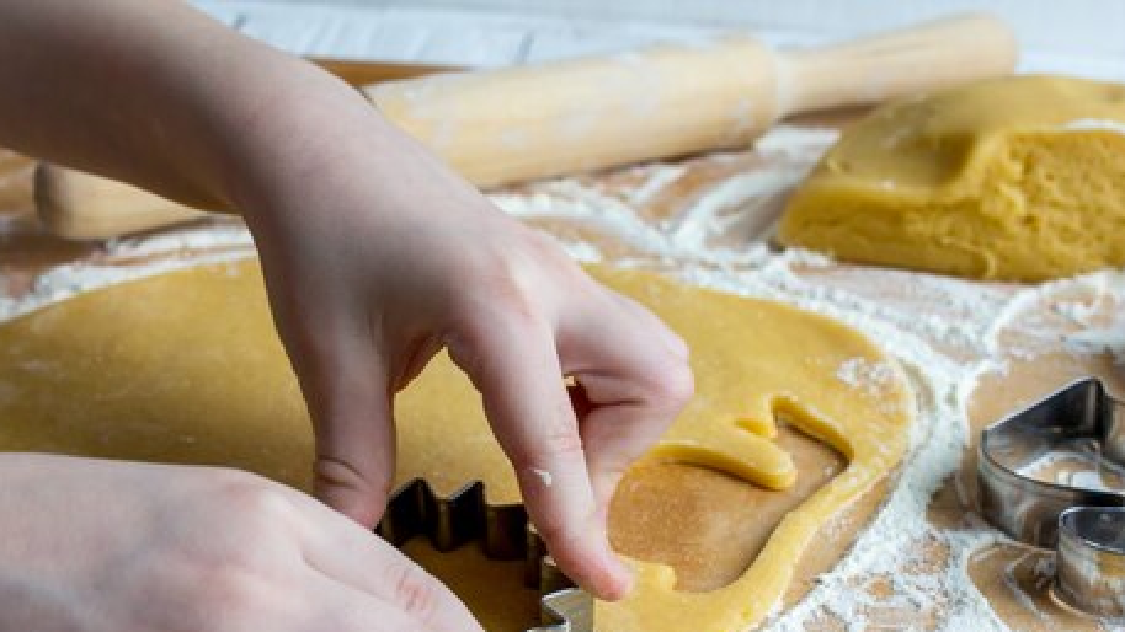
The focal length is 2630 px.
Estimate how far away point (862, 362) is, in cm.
71.5
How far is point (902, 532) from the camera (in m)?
0.65
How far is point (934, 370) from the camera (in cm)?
71.8
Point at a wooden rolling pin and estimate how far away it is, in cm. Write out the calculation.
Location: (596, 111)
Edge pixels: (35, 200), (1010, 38)
Apparent size = √((1010 − 35)² + (200 − 38)²) = 988 px
True size ≈ 31.3 cm
Depth = focal length × true size ÷ apparent size = 2630 × 31.3 ÷ 988 = 83.3 cm
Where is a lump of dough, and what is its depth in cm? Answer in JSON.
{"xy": [1049, 185], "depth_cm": 75.6}
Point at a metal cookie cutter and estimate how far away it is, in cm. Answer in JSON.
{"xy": [1101, 517], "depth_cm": 63.2}
